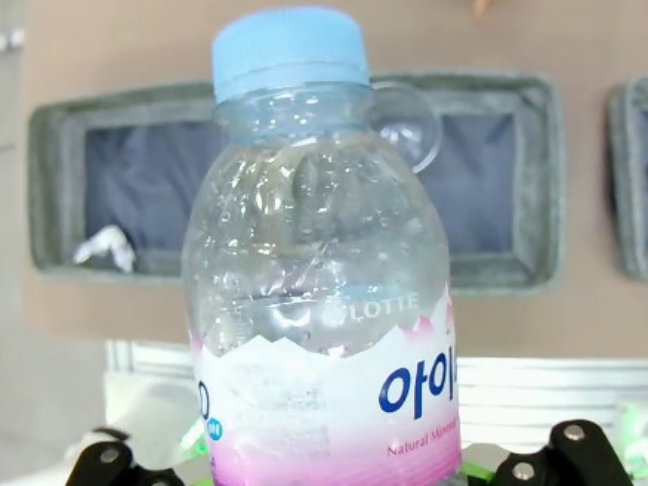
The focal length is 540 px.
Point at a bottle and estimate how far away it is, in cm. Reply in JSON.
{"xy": [315, 254], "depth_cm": 10.0}
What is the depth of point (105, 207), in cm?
67.8
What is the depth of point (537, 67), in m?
0.560
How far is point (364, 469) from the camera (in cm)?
9.7
